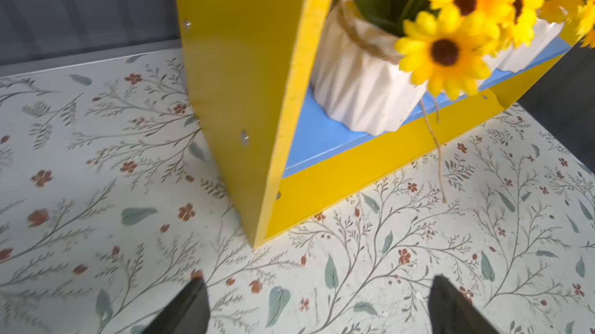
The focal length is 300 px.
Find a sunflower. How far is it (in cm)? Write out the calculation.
Pixel: (441, 49)
Edges: (427, 12), (454, 99)
Size in the image = √((454 − 427)² + (99 − 12)²) = 91 px
Physical size ≈ 3.6 cm
Distance = focal length × physical size / size in the image = 300 × 3.6 / 91 = 11.9 cm
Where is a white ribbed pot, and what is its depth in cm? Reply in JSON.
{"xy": [368, 95], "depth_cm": 21.1}
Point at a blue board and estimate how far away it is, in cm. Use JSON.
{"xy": [324, 137], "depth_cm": 22.3}
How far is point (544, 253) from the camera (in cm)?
38.4
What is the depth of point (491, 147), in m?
0.476
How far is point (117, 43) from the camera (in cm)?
42.7
